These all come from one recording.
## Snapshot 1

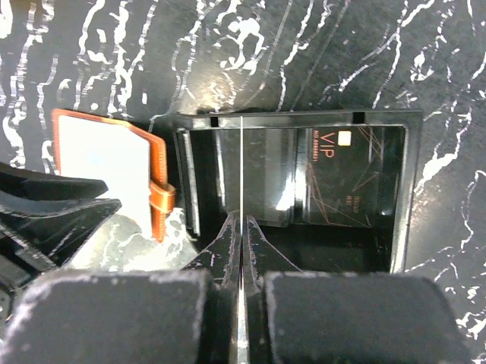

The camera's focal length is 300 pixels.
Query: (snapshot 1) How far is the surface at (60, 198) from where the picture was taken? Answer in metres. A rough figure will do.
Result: 0.27
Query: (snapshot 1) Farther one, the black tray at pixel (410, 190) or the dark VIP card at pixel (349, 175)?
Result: dark VIP card
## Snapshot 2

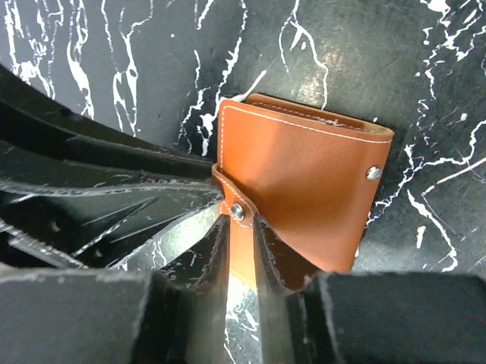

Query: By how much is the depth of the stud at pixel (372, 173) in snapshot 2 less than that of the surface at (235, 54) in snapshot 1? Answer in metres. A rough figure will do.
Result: 0.14
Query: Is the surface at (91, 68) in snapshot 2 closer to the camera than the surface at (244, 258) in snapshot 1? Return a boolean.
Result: false
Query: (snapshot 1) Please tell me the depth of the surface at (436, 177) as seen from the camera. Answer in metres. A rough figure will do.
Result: 0.24
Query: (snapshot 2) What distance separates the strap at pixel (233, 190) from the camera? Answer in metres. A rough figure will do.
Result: 0.15
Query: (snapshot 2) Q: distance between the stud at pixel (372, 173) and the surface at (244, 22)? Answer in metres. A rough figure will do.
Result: 0.09
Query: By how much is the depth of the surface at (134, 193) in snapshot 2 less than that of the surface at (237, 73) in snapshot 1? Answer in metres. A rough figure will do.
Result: 0.12
